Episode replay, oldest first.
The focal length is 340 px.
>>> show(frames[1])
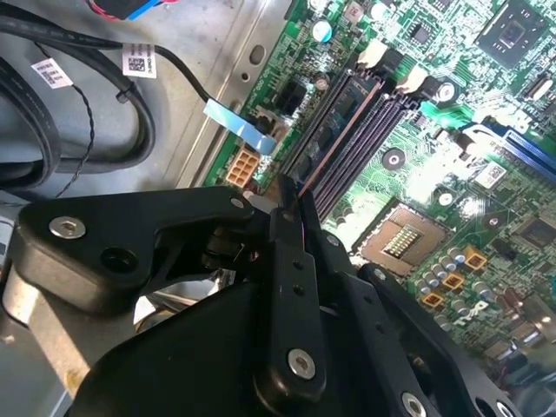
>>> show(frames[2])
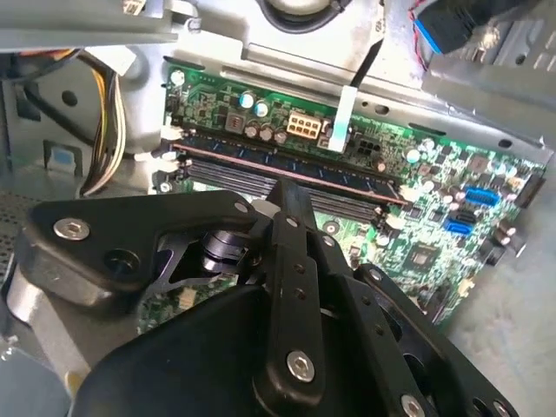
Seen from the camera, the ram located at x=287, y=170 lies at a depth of 19.3 cm.
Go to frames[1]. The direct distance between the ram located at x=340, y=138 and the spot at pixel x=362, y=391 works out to 12.3 cm.
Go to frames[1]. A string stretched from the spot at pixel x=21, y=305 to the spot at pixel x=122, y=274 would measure 2.3 cm.
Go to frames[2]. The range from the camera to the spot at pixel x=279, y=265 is 8.9 cm.
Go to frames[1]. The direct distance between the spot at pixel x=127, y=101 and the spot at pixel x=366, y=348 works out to 16.7 cm.
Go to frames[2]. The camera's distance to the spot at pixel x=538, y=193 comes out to 22.3 cm.
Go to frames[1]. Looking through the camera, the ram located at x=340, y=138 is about 16.7 cm away.
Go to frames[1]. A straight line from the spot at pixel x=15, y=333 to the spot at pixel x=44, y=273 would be 1.9 cm long.
